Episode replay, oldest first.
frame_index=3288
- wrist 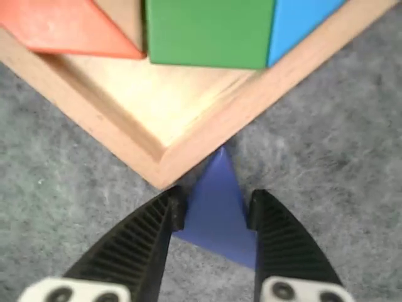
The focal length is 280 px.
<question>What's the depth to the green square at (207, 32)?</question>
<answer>0.084 m</answer>
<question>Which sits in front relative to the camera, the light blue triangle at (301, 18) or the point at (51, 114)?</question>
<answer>the light blue triangle at (301, 18)</answer>
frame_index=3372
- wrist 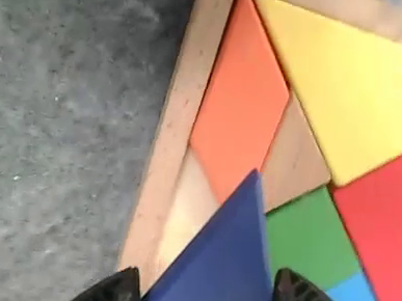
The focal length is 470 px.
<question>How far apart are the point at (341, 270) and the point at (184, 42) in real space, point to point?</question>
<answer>0.107 m</answer>
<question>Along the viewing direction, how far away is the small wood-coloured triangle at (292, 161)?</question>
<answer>0.163 m</answer>
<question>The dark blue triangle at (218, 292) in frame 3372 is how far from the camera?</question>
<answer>0.116 m</answer>
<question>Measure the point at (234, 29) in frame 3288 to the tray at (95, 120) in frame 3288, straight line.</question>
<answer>0.057 m</answer>
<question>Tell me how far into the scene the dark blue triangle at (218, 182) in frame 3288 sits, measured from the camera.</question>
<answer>0.111 m</answer>
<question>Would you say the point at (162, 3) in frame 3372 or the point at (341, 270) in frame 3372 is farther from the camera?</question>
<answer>the point at (341, 270) in frame 3372</answer>
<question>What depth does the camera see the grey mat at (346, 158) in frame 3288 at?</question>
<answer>0.115 m</answer>
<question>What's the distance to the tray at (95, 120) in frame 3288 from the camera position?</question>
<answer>0.102 m</answer>
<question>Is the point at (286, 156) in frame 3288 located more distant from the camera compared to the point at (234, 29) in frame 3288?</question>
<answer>yes</answer>
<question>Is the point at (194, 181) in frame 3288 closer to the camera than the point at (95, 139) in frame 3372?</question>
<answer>yes</answer>
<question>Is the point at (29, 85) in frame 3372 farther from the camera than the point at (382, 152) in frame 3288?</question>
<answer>yes</answer>
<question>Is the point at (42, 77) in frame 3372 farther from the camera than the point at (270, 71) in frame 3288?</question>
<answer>yes</answer>
